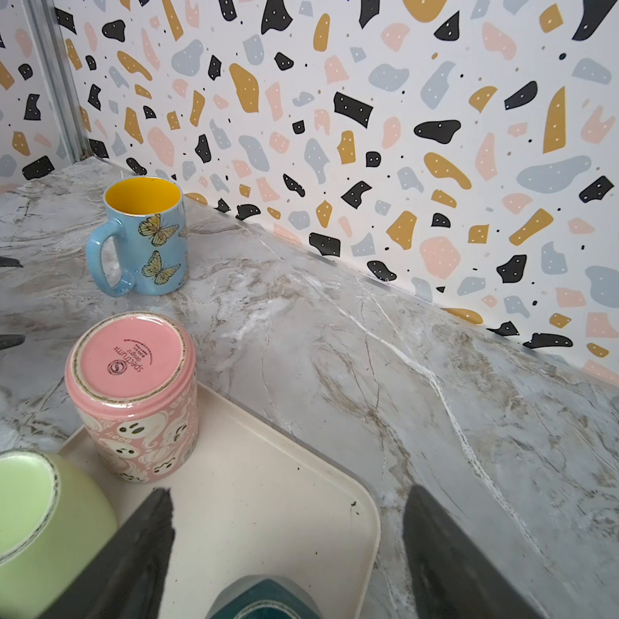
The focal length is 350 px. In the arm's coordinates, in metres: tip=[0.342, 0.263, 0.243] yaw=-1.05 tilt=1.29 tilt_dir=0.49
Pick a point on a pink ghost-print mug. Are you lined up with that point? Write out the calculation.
Pink ghost-print mug: pixel (133, 359)
Spot straight below the gripper: (260, 596)
Gap right in the image ≈ -0.097 m
Gap up in the image ≈ 0.126 m
Image right, in the arm's axes = (cos(yaw), sin(yaw)) = (cos(-1.05), sin(-1.05)) = (0.498, -0.867)
Image up, in the arm's axes = (-sin(yaw), cos(yaw)) = (0.867, 0.498)
Move = gap right × image right + gap up × image up = -0.097 × (0.498, -0.867) + 0.126 × (0.867, 0.498) = (0.061, 0.147) m
Goal = tip + move = (0.342, 0.263) + (0.061, 0.147) = (0.403, 0.410) m
Length of the move = √(0.061² + 0.147²) = 0.159 m
Lined up (within 0.02 m)? 0.159 ≥ 0.02, so no
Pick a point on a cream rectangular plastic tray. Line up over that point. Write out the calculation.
Cream rectangular plastic tray: pixel (271, 512)
Spot straight below the gripper: (260, 596)
Gap right in the image ≈ 0.013 m
Gap up in the image ≈ 0.072 m
Image right, in the arm's axes = (cos(yaw), sin(yaw)) = (cos(-1.05), sin(-1.05)) = (0.498, -0.867)
Image up, in the arm's axes = (-sin(yaw), cos(yaw)) = (0.867, 0.498)
Move = gap right × image right + gap up × image up = 0.013 × (0.498, -0.867) + 0.072 × (0.867, 0.498) = (0.069, 0.025) m
Goal = tip + move = (0.342, 0.263) + (0.069, 0.025) = (0.411, 0.288) m
Length of the move = √(0.069² + 0.025²) = 0.073 m
Lined up to begin with (within 0.02 m)? 0.073 ≥ 0.02, so no
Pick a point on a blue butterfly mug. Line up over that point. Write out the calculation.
Blue butterfly mug: pixel (143, 200)
Spot straight below the gripper: (260, 596)
Gap right in the image ≈ -0.161 m
Gap up in the image ≈ 0.365 m
Image right, in the arm's axes = (cos(yaw), sin(yaw)) = (cos(-1.05), sin(-1.05)) = (0.498, -0.867)
Image up, in the arm's axes = (-sin(yaw), cos(yaw)) = (0.867, 0.498)
Move = gap right × image right + gap up × image up = -0.161 × (0.498, -0.867) + 0.365 × (0.867, 0.498) = (0.236, 0.321) m
Goal = tip + move = (0.342, 0.263) + (0.236, 0.321) = (0.578, 0.584) m
Length of the move = √(0.236² + 0.321²) = 0.398 m
Lined up to begin with (within 0.02 m)? 0.398 ≥ 0.02, so no
